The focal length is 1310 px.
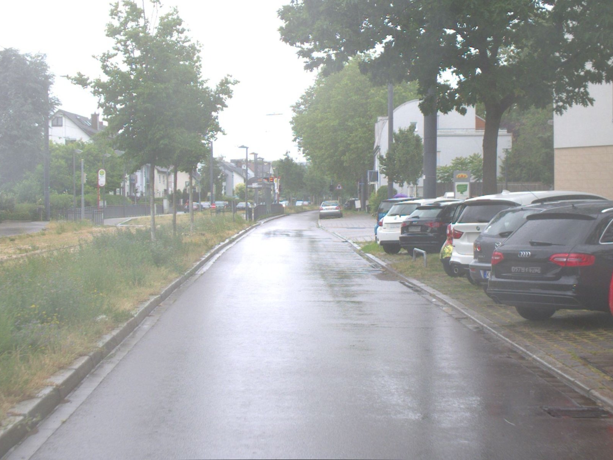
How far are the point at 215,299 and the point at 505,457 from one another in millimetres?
12338

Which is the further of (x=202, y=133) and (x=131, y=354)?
(x=202, y=133)

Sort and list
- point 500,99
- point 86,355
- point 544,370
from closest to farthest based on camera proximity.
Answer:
point 86,355 < point 544,370 < point 500,99

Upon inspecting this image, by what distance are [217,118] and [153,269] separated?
550 inches

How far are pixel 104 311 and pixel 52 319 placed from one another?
1.37m

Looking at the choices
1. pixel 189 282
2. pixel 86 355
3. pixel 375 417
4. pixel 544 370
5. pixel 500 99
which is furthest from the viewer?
pixel 500 99

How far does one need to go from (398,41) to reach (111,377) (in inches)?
691

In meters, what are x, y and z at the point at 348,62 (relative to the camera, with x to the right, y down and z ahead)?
(0.88, -3.49, 27.56)

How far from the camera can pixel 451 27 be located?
26611 mm

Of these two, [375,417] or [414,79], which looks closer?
[375,417]

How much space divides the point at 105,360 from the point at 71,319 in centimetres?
138

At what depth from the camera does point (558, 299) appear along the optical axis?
1482cm

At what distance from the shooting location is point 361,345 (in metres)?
14.1

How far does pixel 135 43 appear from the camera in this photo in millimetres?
29643

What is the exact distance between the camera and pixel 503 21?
2605 cm

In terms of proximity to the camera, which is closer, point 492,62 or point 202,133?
point 492,62

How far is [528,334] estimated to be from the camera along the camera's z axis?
15178mm

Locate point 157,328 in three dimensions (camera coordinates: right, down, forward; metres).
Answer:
(-1.72, 1.13, 15.18)

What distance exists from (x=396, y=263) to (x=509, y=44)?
6.19 m

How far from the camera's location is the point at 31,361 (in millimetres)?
10692

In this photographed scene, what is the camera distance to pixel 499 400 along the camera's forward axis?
34.6 ft

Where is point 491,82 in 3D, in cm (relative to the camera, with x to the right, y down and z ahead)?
(394, -312, 2802)

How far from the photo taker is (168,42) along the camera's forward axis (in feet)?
98.0
